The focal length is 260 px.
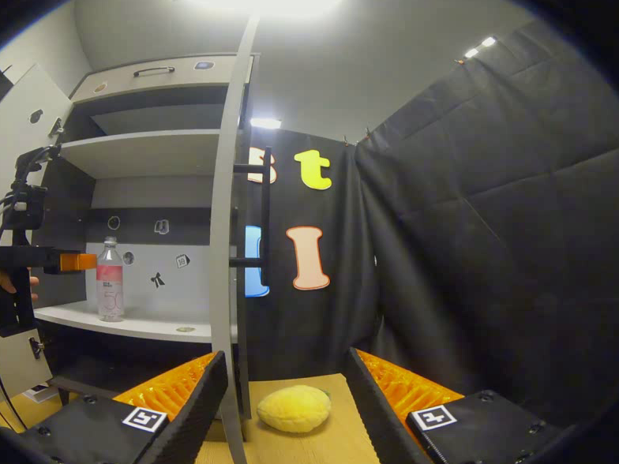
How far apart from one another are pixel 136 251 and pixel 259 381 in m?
0.77

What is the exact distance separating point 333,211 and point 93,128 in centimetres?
107.4

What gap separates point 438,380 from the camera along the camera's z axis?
68.6 cm

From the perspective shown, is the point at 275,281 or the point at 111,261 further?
the point at 275,281

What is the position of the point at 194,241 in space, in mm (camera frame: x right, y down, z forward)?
(-333, 27, 683)

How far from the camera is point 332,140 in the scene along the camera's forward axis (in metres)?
1.39

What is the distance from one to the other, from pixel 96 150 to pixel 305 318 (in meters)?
1.01

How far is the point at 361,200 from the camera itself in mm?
1248

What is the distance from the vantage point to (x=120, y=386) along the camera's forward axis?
37.1cm

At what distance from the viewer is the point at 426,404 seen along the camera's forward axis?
77 millimetres

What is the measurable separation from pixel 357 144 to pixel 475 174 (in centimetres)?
86.5

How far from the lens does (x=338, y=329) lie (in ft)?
3.42

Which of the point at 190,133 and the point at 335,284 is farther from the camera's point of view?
the point at 335,284

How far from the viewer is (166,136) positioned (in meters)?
0.46

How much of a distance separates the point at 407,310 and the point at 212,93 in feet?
3.44

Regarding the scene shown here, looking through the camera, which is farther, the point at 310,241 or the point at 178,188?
the point at 310,241

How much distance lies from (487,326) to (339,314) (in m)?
0.64

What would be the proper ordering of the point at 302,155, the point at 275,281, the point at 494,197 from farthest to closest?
the point at 302,155
the point at 275,281
the point at 494,197

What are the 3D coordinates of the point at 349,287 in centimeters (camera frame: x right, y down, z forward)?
(18.0, 27.7, 109.0)

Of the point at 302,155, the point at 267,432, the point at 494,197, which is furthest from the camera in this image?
the point at 302,155

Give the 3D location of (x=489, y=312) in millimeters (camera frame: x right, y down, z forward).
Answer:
(561, 264, 593)

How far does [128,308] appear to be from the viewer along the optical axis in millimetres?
563

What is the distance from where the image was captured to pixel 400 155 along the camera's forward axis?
3.400ft
